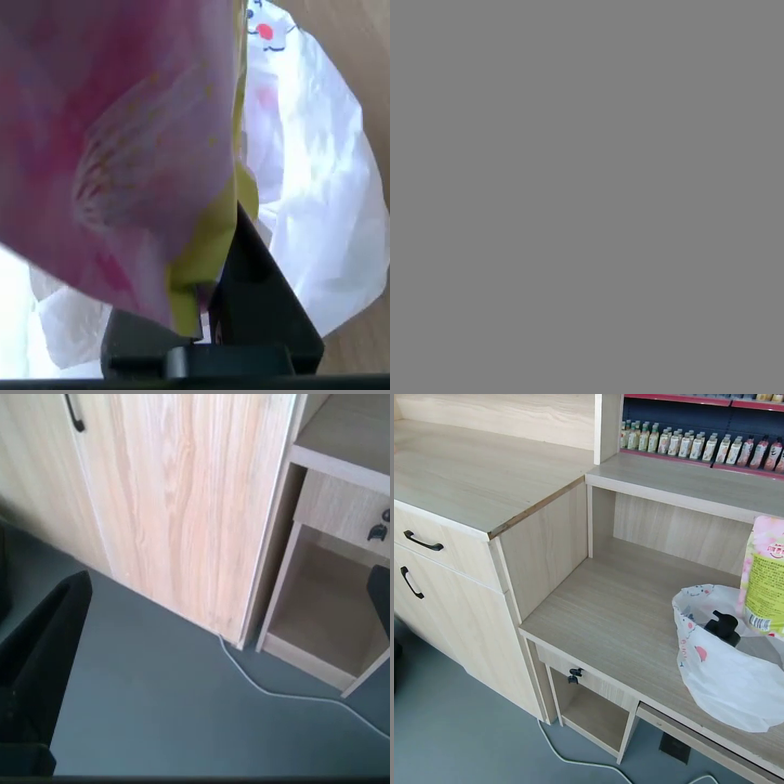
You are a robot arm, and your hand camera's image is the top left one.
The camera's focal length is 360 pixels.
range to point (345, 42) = 14.4 in
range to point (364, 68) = 14.0 in
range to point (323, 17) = 14.6 in
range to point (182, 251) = 3.2 in
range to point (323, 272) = 9.2 in
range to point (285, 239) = 8.7 in
